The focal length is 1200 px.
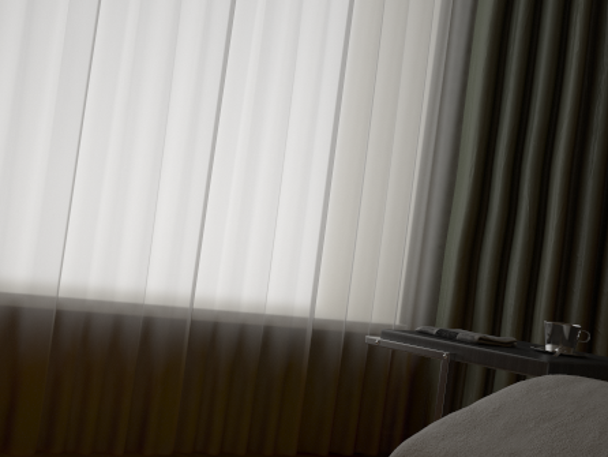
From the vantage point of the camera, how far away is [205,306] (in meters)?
3.64

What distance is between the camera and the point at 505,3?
163 inches

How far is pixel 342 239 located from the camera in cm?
396

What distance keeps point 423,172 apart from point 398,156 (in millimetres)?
129

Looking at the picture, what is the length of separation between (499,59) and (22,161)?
1764mm

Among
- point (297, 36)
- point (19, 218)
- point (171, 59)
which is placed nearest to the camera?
point (19, 218)

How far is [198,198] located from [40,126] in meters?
0.54

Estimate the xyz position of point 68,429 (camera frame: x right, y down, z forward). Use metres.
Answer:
(-0.67, 0.57, 3.40)

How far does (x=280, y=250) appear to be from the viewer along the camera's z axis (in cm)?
382

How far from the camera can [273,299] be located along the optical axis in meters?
3.82

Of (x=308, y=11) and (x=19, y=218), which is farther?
(x=308, y=11)

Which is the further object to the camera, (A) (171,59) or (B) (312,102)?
(B) (312,102)

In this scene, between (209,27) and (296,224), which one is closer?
(209,27)

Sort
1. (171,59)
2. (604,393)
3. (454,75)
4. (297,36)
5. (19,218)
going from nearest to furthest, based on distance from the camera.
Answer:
(604,393) < (19,218) < (171,59) < (297,36) < (454,75)

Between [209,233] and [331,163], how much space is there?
19.4 inches

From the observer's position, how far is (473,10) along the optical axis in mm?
4242

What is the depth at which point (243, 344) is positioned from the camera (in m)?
3.75

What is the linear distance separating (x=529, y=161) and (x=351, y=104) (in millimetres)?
642

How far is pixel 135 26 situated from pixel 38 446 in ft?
4.03

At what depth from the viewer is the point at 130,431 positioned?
139 inches

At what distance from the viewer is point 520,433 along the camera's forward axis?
2364 mm

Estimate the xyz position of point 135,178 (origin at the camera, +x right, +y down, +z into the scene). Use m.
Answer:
(-0.49, -0.15, 3.47)

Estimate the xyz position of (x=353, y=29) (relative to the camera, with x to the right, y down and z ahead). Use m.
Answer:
(0.16, -0.65, 3.93)
